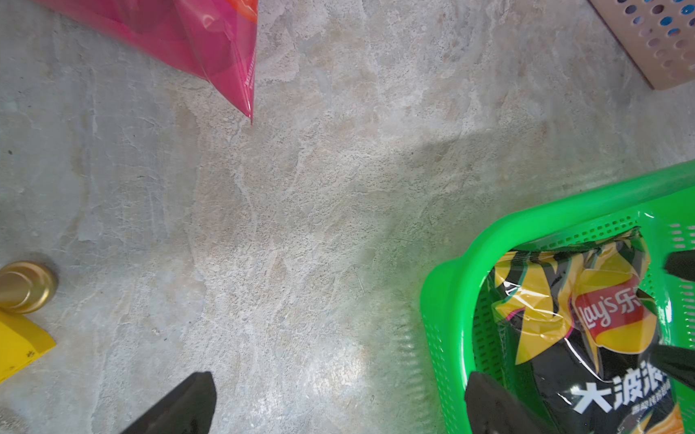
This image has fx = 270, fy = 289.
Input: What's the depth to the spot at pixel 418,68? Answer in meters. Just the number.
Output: 0.253
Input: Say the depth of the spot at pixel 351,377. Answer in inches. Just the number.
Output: 8.7
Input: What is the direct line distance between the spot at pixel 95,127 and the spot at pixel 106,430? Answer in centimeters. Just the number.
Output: 19.1
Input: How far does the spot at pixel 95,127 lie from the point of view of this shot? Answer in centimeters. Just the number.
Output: 18.4
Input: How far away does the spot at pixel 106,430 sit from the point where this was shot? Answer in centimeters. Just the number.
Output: 17.4
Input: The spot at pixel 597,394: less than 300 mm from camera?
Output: yes
